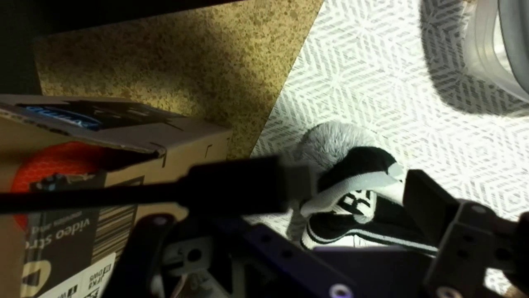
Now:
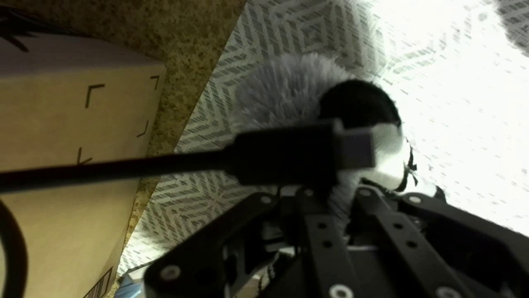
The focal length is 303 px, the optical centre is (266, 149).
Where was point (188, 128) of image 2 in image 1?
hidden
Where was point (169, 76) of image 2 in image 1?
[233, 137]
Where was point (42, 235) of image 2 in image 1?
hidden
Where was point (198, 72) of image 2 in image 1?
[251, 133]
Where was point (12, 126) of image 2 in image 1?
[184, 167]
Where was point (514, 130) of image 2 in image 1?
[459, 156]
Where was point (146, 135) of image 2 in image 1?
hidden
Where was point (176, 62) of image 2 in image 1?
[237, 128]
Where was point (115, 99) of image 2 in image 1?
[213, 153]
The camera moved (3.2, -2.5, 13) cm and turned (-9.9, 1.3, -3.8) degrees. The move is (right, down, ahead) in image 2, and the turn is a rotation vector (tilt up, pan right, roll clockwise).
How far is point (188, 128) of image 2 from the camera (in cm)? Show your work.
Same point in image 1: hidden, so can't triangulate
Estimated depth ~ 26.5 cm
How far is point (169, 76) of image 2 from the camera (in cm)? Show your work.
Same point in image 1: (233, 137)
Lens distortion: small
With the camera's turn undone = (233, 137) rotated by (9.9, -1.3, 3.8) degrees = (228, 81)
Shift in x = 228 - 169 = 59 px
Pixels from centre = 228 - 266 = -38 px
Depth = (focal length * move right - pixels from centre * move ahead) / shift = (303 * 3.2 - (-38) * 13) / 59 = (969.6 - (-494)) / 59 = 1463.6 / 59 = 24.8 cm
